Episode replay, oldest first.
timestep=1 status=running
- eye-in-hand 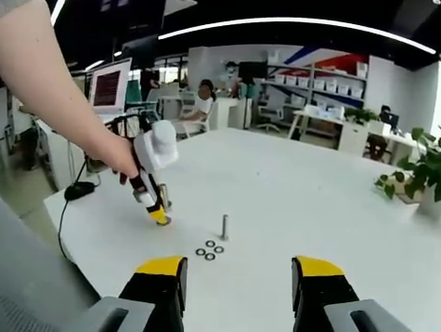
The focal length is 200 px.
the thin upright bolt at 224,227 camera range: 35.9 centimeters.
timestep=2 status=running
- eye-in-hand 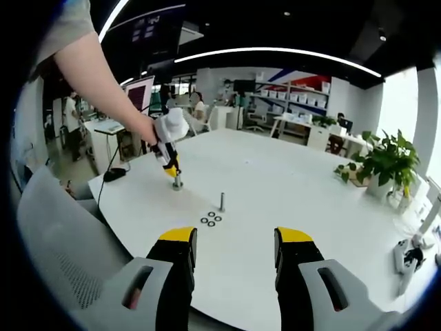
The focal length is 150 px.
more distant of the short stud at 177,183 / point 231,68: Point 231,68.
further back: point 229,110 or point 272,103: Point 272,103.
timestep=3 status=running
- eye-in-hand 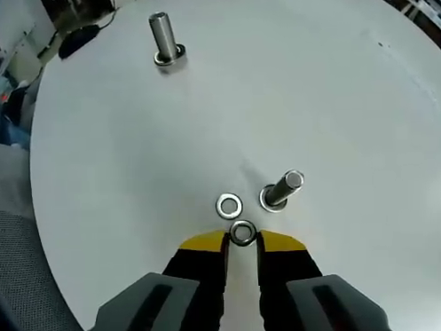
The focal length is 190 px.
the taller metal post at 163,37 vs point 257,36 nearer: The taller metal post at 163,37.
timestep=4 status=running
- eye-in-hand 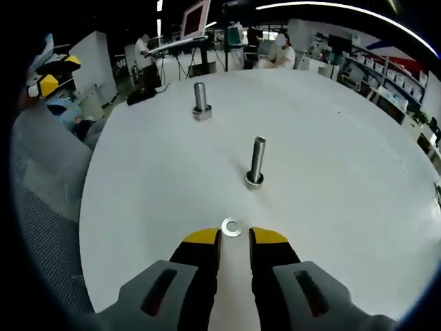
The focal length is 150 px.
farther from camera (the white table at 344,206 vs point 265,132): Point 265,132.
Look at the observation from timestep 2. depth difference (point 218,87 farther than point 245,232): 496.6 centimeters.
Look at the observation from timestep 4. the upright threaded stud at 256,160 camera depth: 12.8 centimeters.
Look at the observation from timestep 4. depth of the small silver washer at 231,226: 12.7 centimeters.
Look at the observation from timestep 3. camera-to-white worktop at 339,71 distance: 16.7 centimeters.
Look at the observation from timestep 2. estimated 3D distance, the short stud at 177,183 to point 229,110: 365.5 centimeters.
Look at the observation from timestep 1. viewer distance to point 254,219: 43.0 centimeters.
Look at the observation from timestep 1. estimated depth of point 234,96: 437.0 centimeters.
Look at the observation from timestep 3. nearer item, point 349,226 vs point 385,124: Point 349,226.
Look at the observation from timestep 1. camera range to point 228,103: 371.2 centimeters.
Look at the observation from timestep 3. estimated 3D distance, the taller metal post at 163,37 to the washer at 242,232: 18.4 centimeters.
